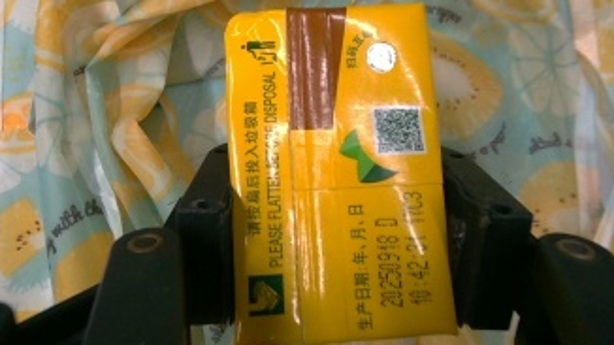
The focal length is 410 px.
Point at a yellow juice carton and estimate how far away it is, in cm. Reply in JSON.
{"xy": [341, 259], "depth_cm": 7.5}
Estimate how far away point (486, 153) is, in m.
0.153
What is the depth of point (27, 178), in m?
0.174
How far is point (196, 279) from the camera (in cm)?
7.2
